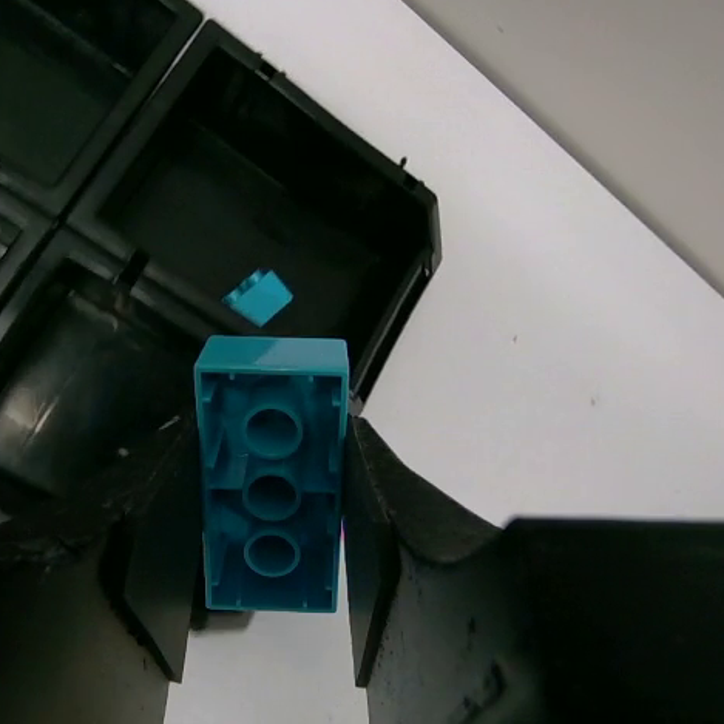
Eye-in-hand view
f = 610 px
Across the image, toward the teal-blue brick at <272, 446>, which way does the black tray at <399, 315> need to go? Left or right?
Options: right | left
Answer: left
To reach where the black tray at <399, 315> sits, must the teal-blue brick at <272, 446> move closer to the camera or farther from the camera?
Options: closer | farther
Answer: farther
Toward the black tray at <399, 315> in the image: is the teal-blue brick at <272, 446> moved up or down?
Options: up | down
Answer: up
